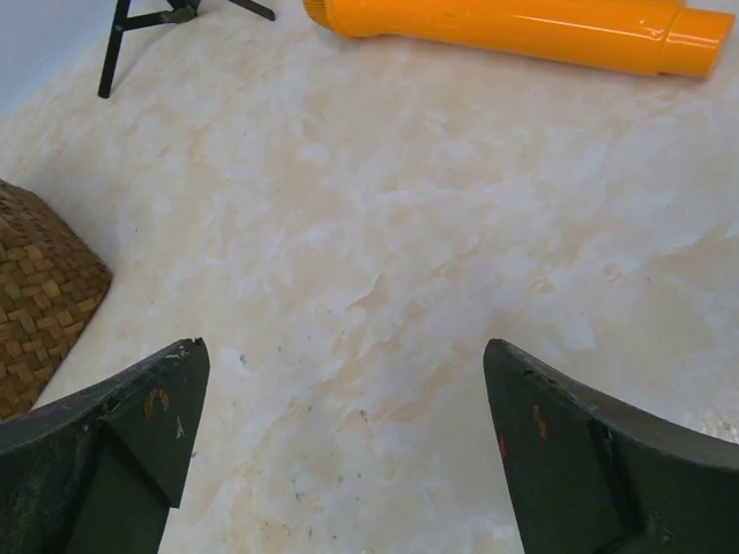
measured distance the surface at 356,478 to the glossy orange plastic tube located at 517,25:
234 mm
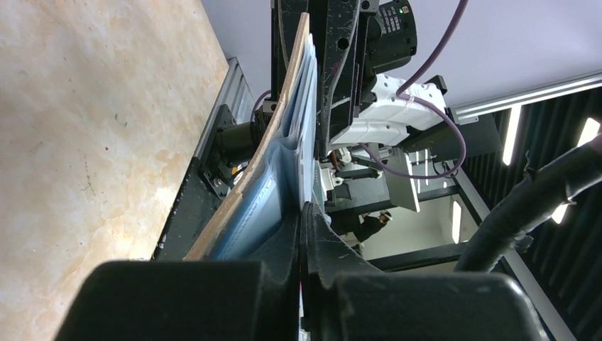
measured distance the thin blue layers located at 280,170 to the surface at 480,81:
841 mm
